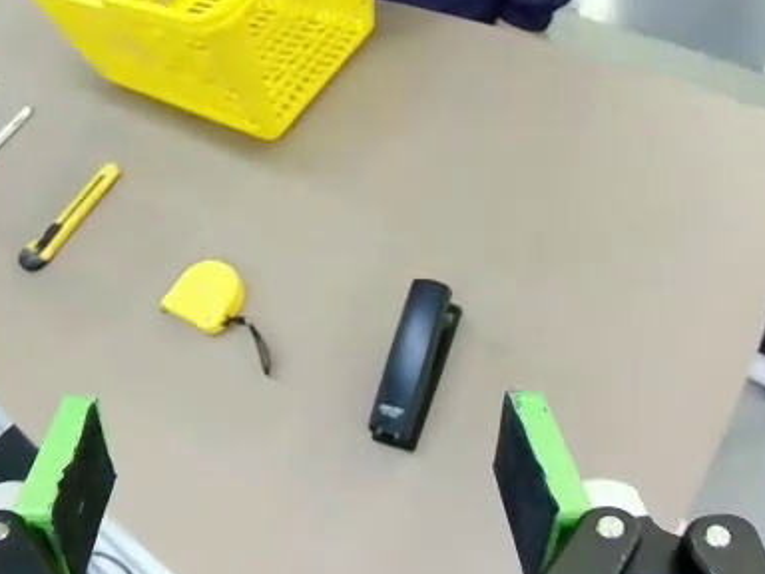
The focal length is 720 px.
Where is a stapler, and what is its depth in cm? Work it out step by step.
Location: (415, 361)
Opposite edges: (388, 443), (441, 284)
Size in the image = √((441 - 388)² + (443 - 284)²) = 168 px
True size ≈ 11.8 cm
Depth = focal length · true size / size in the image = 720 · 11.8 / 168 = 50.6 cm
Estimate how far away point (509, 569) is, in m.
0.412
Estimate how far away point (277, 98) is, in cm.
66.9
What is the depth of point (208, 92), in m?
0.682
